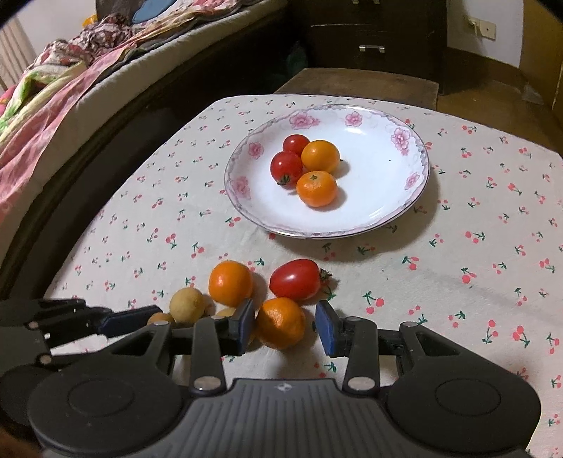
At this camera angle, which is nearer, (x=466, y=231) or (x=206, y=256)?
(x=466, y=231)

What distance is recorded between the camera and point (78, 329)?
13.9cm

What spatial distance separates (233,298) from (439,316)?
0.485 ft

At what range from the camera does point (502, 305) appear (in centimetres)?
14.3

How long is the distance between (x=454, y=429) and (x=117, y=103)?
20.35 inches

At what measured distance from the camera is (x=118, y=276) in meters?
0.246

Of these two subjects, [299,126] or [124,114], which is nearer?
[299,126]

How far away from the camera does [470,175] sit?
211 millimetres

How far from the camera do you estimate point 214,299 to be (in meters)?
0.187

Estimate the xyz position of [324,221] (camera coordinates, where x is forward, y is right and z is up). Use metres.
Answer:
(0.215, 0.034, 0.020)

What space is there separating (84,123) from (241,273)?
0.365 m

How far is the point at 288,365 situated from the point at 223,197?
18.0 centimetres

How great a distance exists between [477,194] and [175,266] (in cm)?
29.9

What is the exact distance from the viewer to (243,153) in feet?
0.849

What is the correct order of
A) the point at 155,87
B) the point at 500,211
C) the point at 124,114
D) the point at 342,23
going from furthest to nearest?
the point at 342,23 > the point at 155,87 > the point at 124,114 > the point at 500,211

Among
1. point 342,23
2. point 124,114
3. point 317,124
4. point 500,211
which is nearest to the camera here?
point 500,211

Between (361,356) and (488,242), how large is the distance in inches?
7.22

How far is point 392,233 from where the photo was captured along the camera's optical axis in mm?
202

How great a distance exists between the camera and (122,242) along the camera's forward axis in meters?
0.272

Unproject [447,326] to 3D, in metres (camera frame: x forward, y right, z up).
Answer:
(0.151, 0.115, -0.057)

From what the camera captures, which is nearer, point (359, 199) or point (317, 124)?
point (359, 199)

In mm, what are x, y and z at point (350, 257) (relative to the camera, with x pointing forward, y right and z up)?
(199, 52, -10)

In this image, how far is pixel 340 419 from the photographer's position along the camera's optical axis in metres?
0.045
